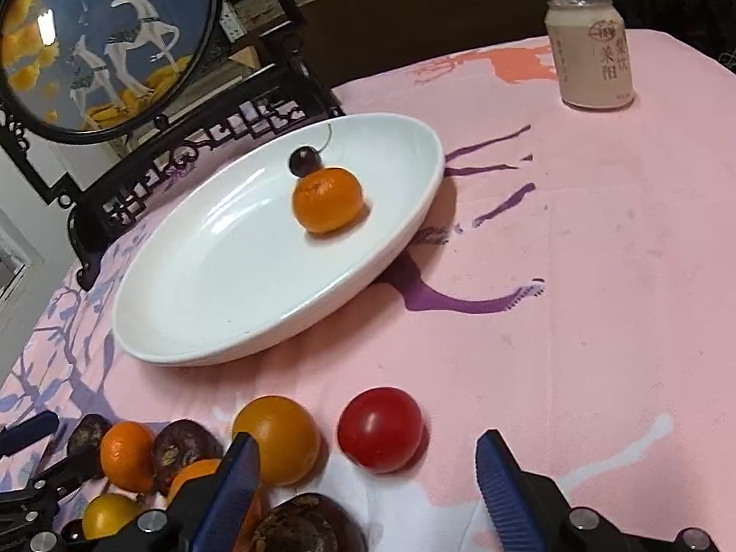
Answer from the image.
Suppose two copies of the pink patterned cloth located at column 677, row 297 slid sideways at the same speed in opposite directions. Which way, left or right, is the one that exits the photo first going? Right
Were the two exactly the same model, which would appear tinier in this gripper's view, the red tomato located at column 380, row 428 or the dark cherry located at column 303, row 161? The dark cherry
